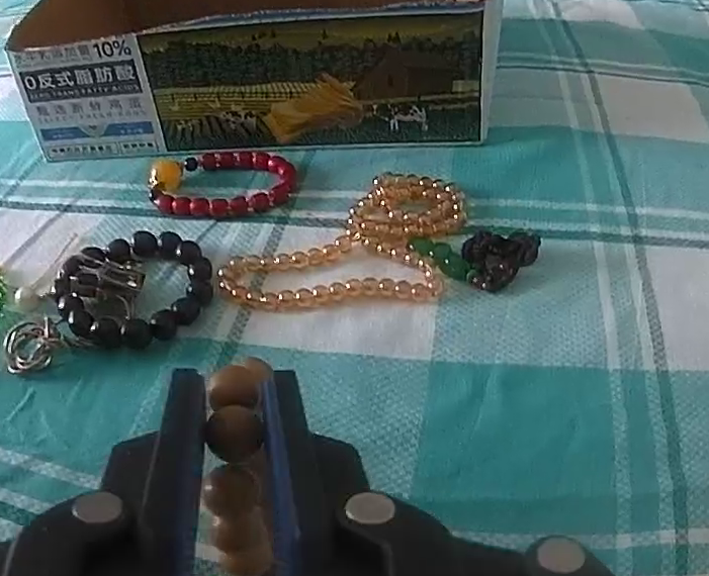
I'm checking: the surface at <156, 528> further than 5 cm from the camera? Yes
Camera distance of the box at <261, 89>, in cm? 32.1 cm
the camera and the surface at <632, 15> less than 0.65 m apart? Yes
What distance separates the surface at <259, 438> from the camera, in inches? 4.6 in
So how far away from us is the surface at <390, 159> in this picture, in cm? 34.0 cm
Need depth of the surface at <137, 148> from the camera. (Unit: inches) 13.8 in
